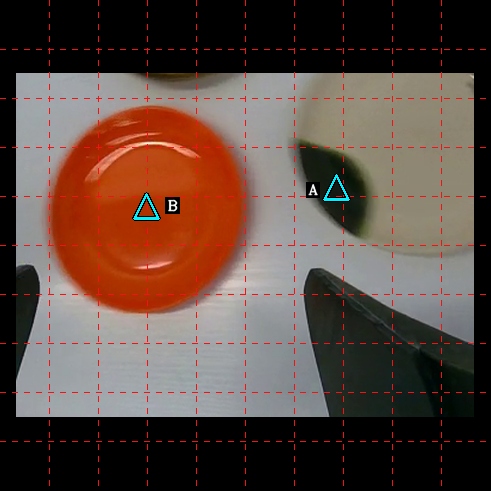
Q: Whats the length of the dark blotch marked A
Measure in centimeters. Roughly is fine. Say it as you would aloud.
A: six centimetres
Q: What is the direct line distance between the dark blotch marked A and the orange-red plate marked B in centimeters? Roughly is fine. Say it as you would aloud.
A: fourteen centimetres
